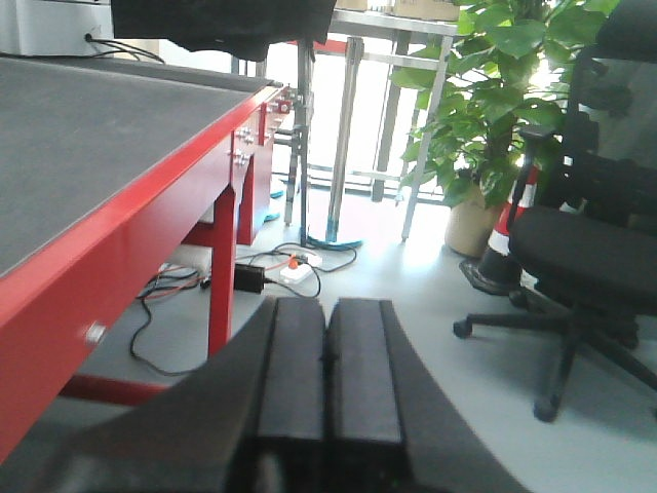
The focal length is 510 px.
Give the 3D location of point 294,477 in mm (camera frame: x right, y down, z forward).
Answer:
(-3, 37, 74)

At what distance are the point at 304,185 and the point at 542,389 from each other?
1030mm

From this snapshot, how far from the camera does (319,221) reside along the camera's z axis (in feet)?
8.051

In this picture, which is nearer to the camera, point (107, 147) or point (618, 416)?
point (107, 147)

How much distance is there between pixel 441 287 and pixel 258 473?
2.059 meters

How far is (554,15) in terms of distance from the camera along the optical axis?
186.2 centimetres

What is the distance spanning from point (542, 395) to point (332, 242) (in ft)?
3.506

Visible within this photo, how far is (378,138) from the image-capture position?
109.69 inches

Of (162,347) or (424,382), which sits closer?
(424,382)

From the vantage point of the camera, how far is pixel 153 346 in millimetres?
1515

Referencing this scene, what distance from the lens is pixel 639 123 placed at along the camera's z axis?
157.4cm

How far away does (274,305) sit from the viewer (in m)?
0.113

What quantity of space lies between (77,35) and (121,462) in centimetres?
146.8

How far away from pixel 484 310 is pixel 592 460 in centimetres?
68.6

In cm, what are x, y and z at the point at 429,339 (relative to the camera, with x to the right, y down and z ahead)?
(37.6, 39.7, 170.4)

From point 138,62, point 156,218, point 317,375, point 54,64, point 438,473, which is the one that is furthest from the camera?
point 138,62

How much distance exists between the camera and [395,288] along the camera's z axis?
200.8 centimetres

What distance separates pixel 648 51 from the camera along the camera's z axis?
1532 mm

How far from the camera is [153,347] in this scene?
1510 millimetres

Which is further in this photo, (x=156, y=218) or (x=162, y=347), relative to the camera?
(x=162, y=347)

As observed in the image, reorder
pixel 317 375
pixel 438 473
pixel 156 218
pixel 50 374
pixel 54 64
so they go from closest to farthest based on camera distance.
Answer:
1. pixel 438 473
2. pixel 317 375
3. pixel 50 374
4. pixel 156 218
5. pixel 54 64

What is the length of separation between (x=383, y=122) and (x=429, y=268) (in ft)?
3.028

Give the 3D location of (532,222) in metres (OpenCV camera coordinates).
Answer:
(0.634, 0.003, 1.507)
